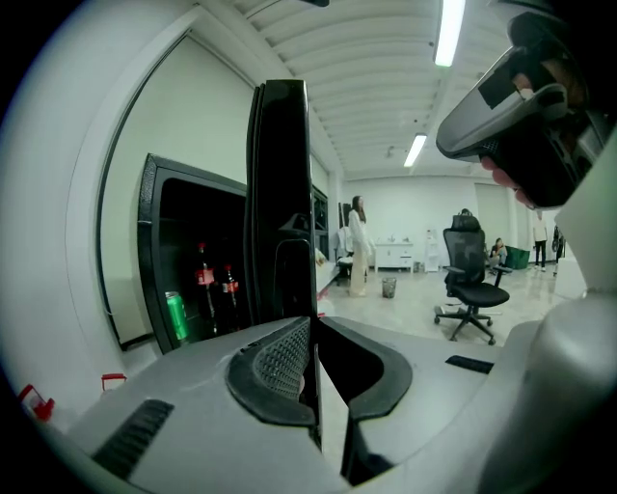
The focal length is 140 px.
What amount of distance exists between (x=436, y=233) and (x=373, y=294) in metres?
2.809

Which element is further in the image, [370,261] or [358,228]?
[370,261]

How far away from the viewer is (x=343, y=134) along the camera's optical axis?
2485mm

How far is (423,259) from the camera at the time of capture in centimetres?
334.5

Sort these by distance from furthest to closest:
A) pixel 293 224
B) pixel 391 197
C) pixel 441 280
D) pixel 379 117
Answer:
pixel 391 197, pixel 441 280, pixel 379 117, pixel 293 224

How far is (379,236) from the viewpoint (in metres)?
3.823

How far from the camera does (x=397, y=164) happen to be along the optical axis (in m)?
3.405

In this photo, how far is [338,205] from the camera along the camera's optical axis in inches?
142.76

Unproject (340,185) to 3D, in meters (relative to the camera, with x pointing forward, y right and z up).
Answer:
(3.951, 0.846, 1.739)

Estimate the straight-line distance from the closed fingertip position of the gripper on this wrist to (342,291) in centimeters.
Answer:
258.4

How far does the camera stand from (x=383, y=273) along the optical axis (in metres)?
3.504

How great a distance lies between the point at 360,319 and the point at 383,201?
3.467m

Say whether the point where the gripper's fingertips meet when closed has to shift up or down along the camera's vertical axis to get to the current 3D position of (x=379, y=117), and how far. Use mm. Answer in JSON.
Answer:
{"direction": "up", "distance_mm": 2294}

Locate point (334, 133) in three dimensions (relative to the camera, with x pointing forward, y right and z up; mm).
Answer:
(2470, 455, 2258)

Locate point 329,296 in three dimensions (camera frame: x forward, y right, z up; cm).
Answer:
(233.1, 29.8, -83.8)

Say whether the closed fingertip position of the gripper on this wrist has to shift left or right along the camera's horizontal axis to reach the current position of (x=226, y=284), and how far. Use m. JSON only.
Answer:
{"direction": "left", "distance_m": 0.334}

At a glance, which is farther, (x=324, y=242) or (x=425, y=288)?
(x=324, y=242)

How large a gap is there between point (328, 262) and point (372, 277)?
113.2 cm

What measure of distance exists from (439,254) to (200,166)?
4.922 meters

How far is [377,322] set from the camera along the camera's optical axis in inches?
56.81

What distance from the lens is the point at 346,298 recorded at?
7.269 ft

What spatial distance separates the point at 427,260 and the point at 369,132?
3.440 metres

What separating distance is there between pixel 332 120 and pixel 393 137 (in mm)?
1368

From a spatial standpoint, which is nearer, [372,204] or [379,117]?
[379,117]

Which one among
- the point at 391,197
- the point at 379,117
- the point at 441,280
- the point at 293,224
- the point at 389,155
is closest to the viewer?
the point at 293,224

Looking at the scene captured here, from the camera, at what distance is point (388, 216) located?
375.8 cm

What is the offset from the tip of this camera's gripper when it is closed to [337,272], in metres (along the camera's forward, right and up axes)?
(3.253, 0.619, -0.567)
